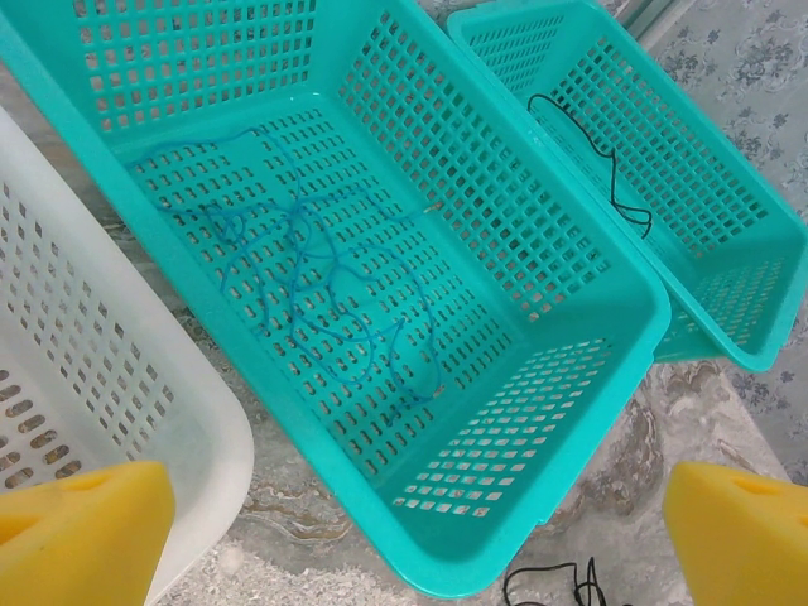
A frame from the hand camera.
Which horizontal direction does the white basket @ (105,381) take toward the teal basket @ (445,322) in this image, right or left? right
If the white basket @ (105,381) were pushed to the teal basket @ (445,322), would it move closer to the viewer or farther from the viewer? farther
